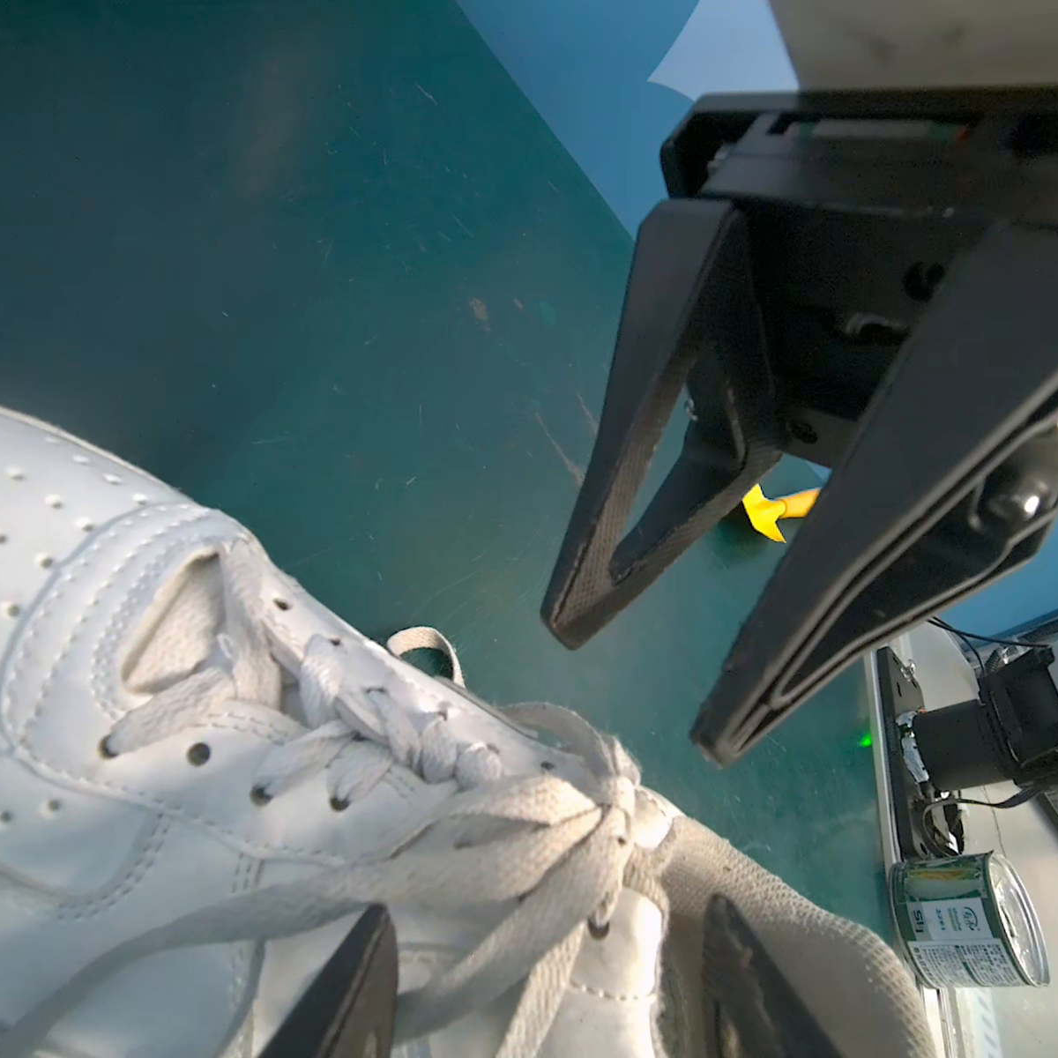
To crop this photo so the shoe @ 81,780 is cut out but the tin can @ 969,927 stays in, which side should be trimmed: left or right?
=> Left
If a pointer landed on the tin can @ 969,927 when it was meant for the shoe @ 81,780, which direction would correct it, right or left?
=> Left
